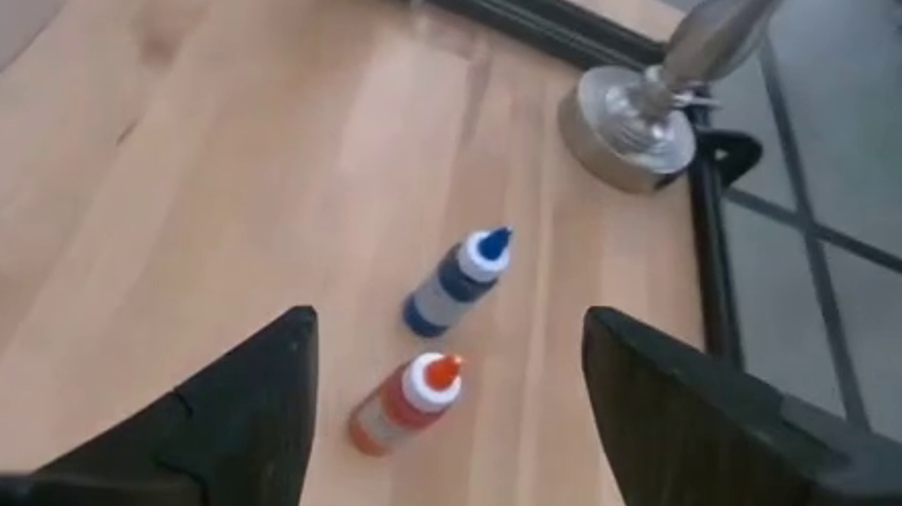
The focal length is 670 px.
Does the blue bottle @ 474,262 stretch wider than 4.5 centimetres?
No
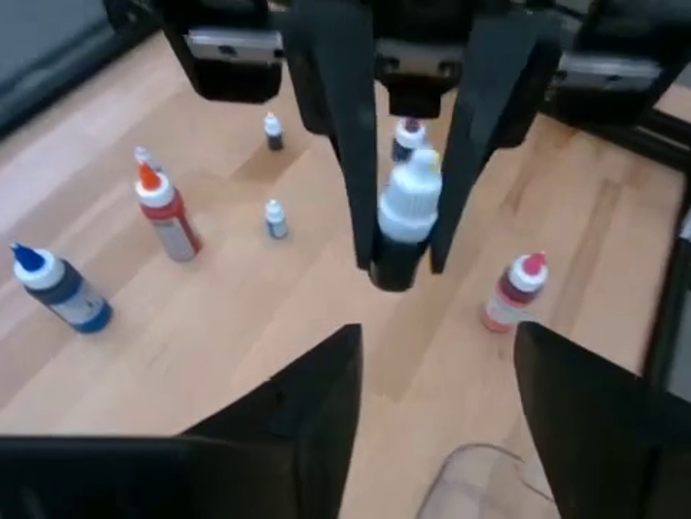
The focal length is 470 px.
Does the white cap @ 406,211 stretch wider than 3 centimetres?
No
